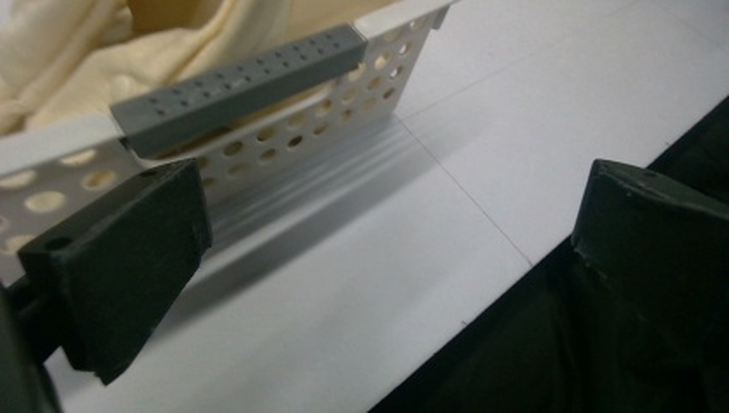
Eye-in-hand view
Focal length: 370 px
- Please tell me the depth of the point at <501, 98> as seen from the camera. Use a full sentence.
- The point at <501, 98> appears at a camera distance of 0.243 m.
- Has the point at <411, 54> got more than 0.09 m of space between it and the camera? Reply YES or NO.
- YES
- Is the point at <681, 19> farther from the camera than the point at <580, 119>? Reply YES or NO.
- YES
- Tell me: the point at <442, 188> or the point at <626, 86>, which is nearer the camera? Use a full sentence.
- From the camera's viewpoint, the closer of the point at <442, 188> and the point at <626, 86> is the point at <442, 188>.
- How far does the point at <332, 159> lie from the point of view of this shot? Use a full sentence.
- Measured from the camera, the point at <332, 159> is 0.200 m away.
